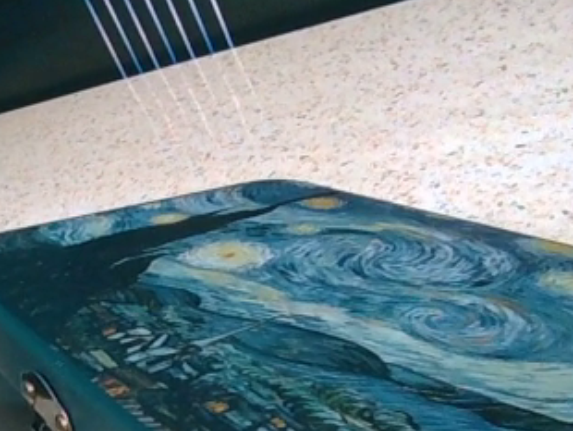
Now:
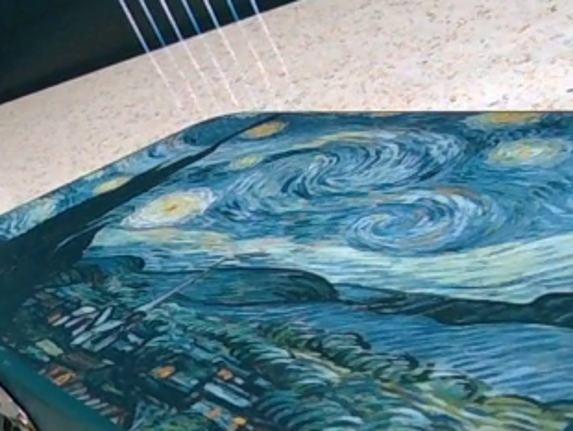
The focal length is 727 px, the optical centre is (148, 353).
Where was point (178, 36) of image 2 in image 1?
[155, 64]
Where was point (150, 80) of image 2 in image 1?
[129, 106]
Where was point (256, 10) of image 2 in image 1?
[230, 44]
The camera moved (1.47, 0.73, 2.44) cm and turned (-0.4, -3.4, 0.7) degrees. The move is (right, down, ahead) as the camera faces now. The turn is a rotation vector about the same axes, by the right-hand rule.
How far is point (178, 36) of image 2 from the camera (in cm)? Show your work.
Same point in image 1: (155, 64)
Lens distortion: small
Corrected for the turn = (155, 64) rotated by (0.4, 3.4, -0.7) degrees = (195, 57)
Disparity in y = 57 − 36 = 21 px
Pixels from centre = 57 − 353 = -296 px
Depth = (focal length × move down − pixels from centre × move ahead) / disparity = (727 × 0.73 − (-296) × 2.44) / 21 = (530.71 − (-722.24)) / 21 = 1252.95 / 21 = 59.7 cm
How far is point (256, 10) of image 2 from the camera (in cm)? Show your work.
Same point in image 1: (230, 44)
Lens distortion: small
Corrected for the turn = (230, 44) rotated by (0.4, 3.4, -0.7) degrees = (270, 34)
Disparity in y = 34 − 10 = 24 px
Pixels from centre = 34 − 353 = -319 px
Depth = (focal length × move down − pixels from centre × move ahead) / disparity = (727 × 0.73 − (-319) × 2.44) / 24 = (530.71 − (-778.36)) / 24 = 1309.07 / 24 = 54.5 cm
